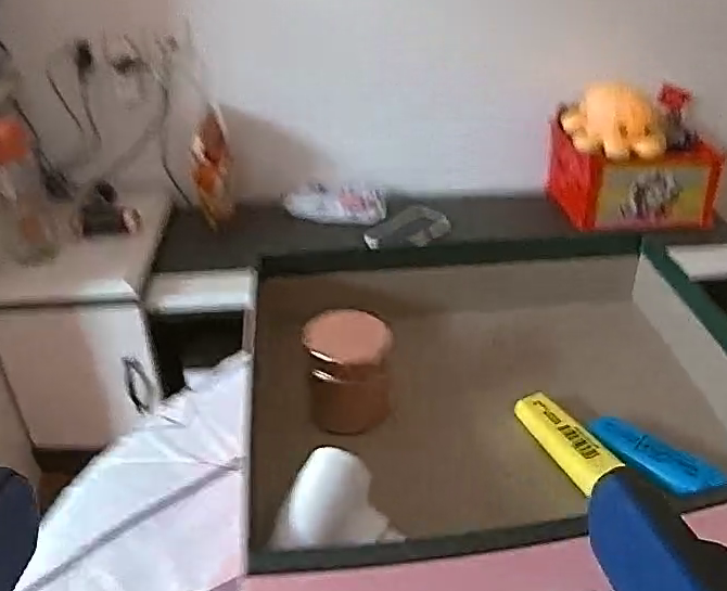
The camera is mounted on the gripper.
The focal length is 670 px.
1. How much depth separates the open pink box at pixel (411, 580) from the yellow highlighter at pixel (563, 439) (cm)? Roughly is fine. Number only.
9
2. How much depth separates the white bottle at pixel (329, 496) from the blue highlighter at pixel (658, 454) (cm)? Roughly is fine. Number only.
6
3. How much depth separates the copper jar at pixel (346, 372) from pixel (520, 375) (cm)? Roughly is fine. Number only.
6
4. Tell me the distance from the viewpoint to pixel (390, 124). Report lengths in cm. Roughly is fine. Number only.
129
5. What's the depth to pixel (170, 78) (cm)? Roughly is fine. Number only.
119
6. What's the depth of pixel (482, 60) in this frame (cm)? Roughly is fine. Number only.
124
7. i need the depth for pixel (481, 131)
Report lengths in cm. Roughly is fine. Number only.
132
